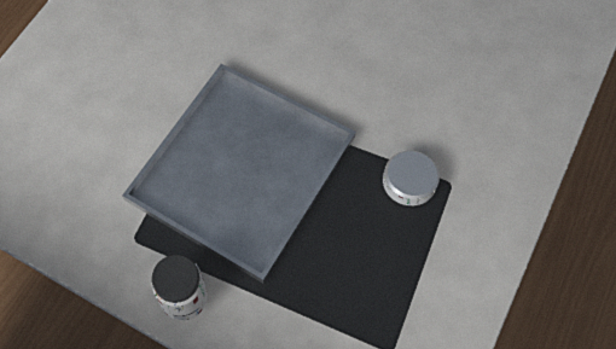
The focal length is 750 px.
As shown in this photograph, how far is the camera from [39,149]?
1238mm

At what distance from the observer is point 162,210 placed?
119.4 centimetres

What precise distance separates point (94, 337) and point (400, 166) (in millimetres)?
1072

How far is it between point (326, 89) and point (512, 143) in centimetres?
32.0

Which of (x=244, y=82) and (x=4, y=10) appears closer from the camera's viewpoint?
(x=244, y=82)

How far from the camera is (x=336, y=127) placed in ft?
4.112

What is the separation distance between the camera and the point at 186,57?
4.344 ft

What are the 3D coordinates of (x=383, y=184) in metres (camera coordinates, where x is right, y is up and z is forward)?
(0.121, -0.015, 1.224)

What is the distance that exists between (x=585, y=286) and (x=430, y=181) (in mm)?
1000

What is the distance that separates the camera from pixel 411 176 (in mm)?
1198

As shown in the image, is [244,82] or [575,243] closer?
[244,82]

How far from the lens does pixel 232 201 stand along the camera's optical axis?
120.5cm

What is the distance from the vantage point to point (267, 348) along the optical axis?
3.658 feet

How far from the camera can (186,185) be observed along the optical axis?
3.982ft

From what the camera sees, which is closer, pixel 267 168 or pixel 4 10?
pixel 267 168

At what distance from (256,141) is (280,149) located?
0.043m

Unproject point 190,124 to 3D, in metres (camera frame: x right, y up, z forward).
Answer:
(-0.200, 0.084, 1.261)
